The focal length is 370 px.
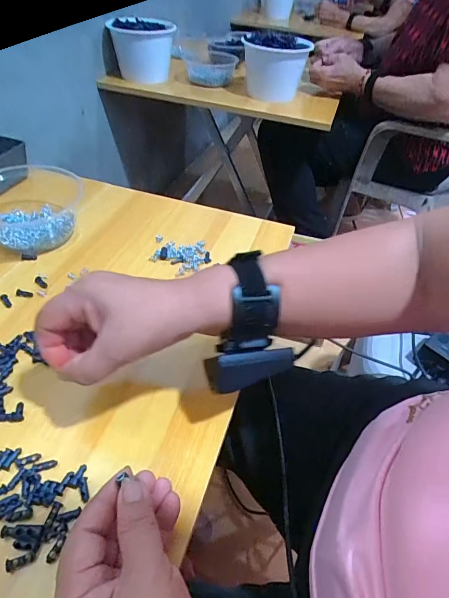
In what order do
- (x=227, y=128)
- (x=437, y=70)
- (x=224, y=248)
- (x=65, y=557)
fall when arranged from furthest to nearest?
1. (x=227, y=128)
2. (x=437, y=70)
3. (x=224, y=248)
4. (x=65, y=557)

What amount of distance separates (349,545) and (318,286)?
17.4 centimetres

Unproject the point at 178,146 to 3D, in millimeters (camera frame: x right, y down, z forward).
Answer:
(-167, -556, 1352)

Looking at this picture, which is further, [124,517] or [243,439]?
[243,439]

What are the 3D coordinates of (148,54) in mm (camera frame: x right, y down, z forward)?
(-181, -582, 884)

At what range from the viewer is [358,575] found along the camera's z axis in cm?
22.9

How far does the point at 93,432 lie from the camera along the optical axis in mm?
304

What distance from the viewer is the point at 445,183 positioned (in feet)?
3.47

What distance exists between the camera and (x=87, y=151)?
40.01 inches

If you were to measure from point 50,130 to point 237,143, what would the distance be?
653 mm

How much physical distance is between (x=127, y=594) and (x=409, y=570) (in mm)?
146

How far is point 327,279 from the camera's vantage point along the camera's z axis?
0.27 m

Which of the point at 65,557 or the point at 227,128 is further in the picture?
the point at 227,128

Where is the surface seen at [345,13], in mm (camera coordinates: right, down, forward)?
(486, -1146, 1490)

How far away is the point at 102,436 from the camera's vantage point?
30.2 centimetres

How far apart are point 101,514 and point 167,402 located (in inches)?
4.52

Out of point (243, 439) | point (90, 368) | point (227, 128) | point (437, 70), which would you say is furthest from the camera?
point (227, 128)

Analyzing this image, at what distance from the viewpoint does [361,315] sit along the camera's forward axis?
0.28m

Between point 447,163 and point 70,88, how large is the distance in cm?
93.7

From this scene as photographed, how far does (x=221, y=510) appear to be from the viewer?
0.71 m

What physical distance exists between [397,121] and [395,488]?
889 millimetres

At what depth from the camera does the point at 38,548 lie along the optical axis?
246 mm
